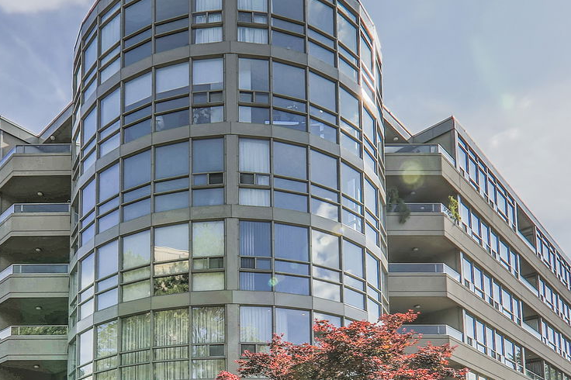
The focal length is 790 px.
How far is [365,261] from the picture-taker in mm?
28200

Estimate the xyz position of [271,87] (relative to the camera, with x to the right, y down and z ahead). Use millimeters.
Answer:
(-521, -3502, 27568)

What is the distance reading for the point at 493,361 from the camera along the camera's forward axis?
125 feet

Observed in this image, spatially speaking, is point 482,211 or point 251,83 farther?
point 482,211

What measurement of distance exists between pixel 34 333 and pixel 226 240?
12134 mm

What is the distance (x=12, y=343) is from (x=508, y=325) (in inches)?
983

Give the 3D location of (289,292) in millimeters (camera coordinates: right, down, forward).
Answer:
(131, 3304, 25223)

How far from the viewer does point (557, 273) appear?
57791 mm

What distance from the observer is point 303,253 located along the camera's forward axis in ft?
85.2

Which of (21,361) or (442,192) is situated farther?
(442,192)

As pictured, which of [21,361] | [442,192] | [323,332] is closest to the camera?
[323,332]

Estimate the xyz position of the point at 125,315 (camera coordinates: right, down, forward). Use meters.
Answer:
(-5.33, 4.16, 25.73)

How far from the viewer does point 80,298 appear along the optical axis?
92.9ft

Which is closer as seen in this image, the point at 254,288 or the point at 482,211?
the point at 254,288

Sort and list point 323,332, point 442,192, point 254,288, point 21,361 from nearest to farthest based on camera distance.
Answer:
point 323,332, point 254,288, point 21,361, point 442,192

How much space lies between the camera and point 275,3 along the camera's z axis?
2885 cm

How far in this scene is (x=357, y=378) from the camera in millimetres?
16479

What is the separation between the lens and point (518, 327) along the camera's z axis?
143 ft

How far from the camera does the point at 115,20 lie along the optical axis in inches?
1188

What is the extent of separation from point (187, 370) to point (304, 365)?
870 centimetres

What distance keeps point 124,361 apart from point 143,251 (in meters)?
3.68

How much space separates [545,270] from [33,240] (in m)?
33.3

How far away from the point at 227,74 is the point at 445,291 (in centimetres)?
1364
